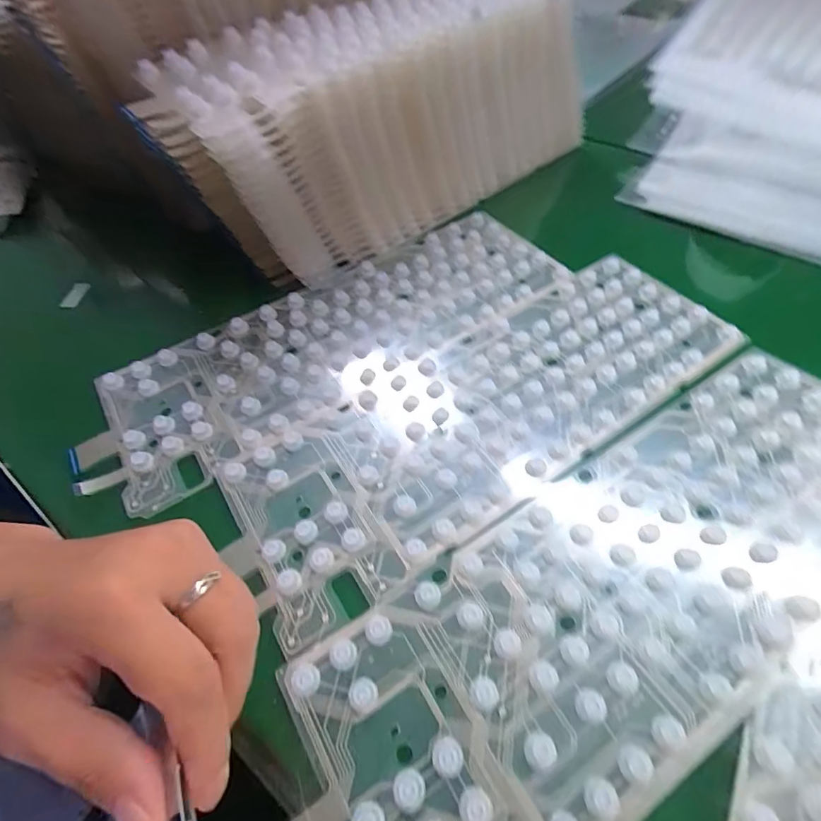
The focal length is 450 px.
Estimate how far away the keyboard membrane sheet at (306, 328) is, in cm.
33.1
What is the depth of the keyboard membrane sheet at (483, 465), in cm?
28.4
